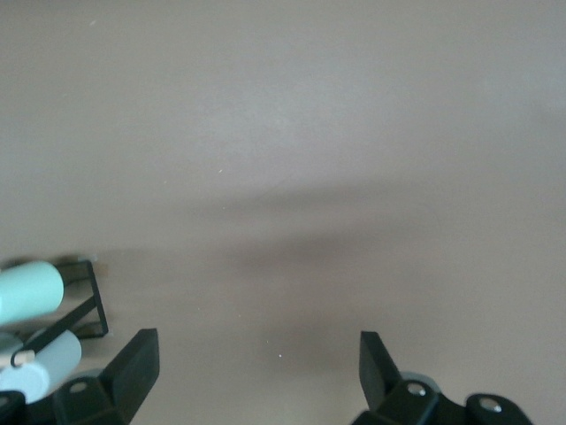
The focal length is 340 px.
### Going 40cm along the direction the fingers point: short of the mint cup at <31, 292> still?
Nope.

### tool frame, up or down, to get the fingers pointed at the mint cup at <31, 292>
Down.

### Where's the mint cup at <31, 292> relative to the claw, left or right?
Left.

